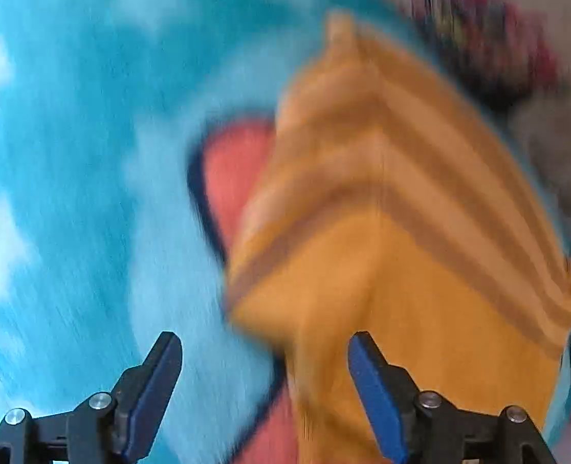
Question: Any idea how far the spot at pixel (275, 70) is from the turquoise fleece blanket at (38, 164), in centimetres?
Answer: 13.9 centimeters

Question: The spot at pixel (388, 12) and the spot at pixel (179, 39): distance, in centimetres?
Answer: 19.3 centimeters

Question: distance from camera to the turquoise fleece blanket at (38, 164), in centimetres?
Answer: 11.3 centimeters

